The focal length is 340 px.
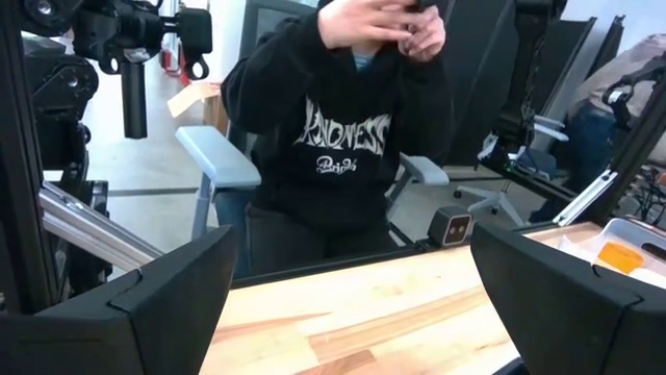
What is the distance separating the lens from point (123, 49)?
0.448 metres

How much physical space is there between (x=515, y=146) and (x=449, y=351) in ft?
2.207

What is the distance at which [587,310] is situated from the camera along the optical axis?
6.6 cm

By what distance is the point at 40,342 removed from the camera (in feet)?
0.136

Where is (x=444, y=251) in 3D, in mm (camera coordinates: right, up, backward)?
(161, -90, -480)

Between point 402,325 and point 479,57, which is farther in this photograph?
point 479,57

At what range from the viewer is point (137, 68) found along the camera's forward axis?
1.538 ft

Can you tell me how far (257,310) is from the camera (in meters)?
0.337

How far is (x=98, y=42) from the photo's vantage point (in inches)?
16.24

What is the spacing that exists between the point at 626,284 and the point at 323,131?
54.8 centimetres

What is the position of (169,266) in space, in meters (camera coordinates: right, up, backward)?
(-0.036, -0.017, -0.074)

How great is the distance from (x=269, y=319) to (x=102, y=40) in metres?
0.391

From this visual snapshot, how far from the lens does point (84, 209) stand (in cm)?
23.0

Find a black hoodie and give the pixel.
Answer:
(349, 136)

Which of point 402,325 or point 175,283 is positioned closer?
point 175,283

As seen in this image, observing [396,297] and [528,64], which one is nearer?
[396,297]

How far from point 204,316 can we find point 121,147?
2.849 m

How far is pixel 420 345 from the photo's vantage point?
1.093 feet
